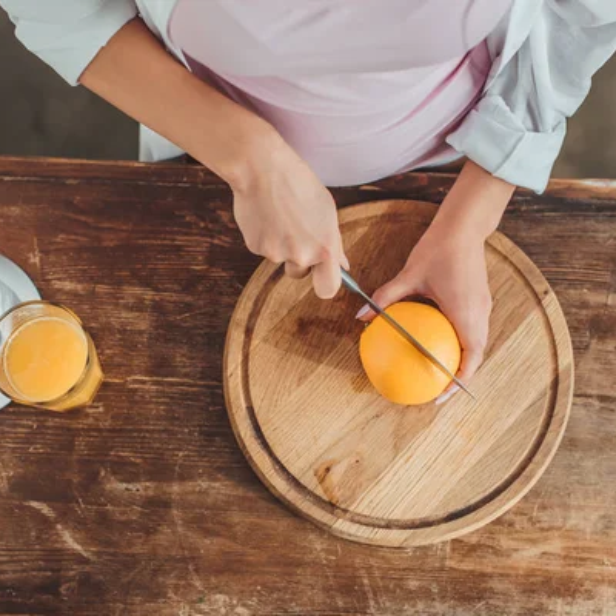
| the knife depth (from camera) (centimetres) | 80.6 |
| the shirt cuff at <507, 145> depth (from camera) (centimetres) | 82.6 |
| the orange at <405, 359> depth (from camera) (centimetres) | 79.5 |
